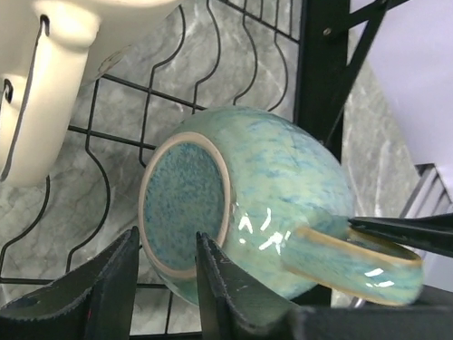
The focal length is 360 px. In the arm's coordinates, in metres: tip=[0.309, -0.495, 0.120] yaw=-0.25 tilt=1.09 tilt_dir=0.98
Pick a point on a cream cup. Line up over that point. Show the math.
Cream cup: at (73, 4)
Spot straight below the gripper: (90, 236)
Gap right in the picture ≈ -0.051 m
Gap up in the picture ≈ 0.069 m
Picture right, in the arm's axes = (cos(yaw), sin(yaw)) = (cos(-0.25), sin(-0.25)) = (0.969, -0.247)
Picture up, in the arm's axes = (-sin(yaw), cos(yaw)) = (0.247, 0.969)
Move = gap right × picture right + gap up × picture up = -0.051 × (0.969, -0.247) + 0.069 × (0.247, 0.969) = (-0.032, 0.079) m
Goal = tip + move = (0.309, -0.495) + (-0.032, 0.079) = (0.277, -0.416) m
Length of the move = √((-0.032)² + 0.079²) = 0.085 m
Already lined up (within 0.02 m)? 0.085 ≥ 0.02, so no
